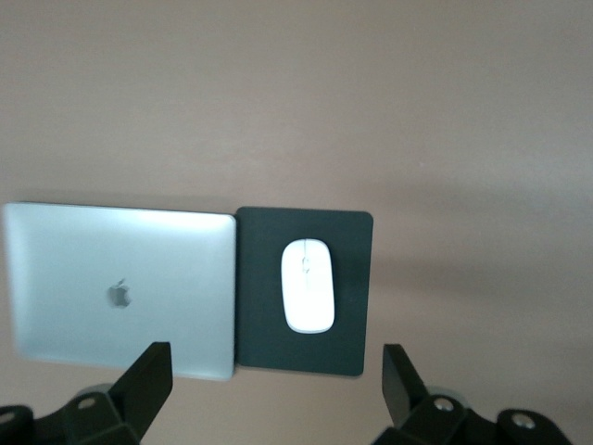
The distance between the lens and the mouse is sixteen inches.
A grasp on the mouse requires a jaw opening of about two inches.
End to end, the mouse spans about four inches.
